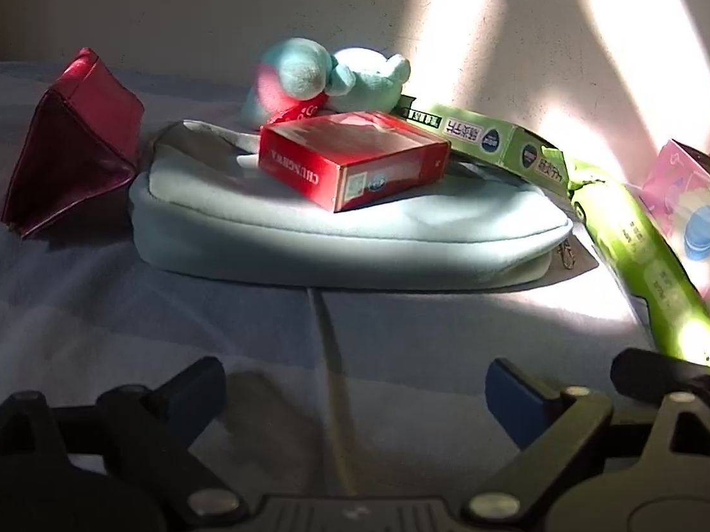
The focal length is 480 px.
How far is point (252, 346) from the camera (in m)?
0.172
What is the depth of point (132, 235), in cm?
20.2
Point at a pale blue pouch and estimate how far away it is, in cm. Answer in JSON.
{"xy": [340, 225], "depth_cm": 19.2}
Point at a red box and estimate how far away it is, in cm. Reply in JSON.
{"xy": [351, 159], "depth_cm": 20.4}
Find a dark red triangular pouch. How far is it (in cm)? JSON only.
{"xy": [69, 144], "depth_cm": 16.3}
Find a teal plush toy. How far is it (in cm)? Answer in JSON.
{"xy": [333, 76], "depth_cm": 28.5}
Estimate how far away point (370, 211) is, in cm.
20.6
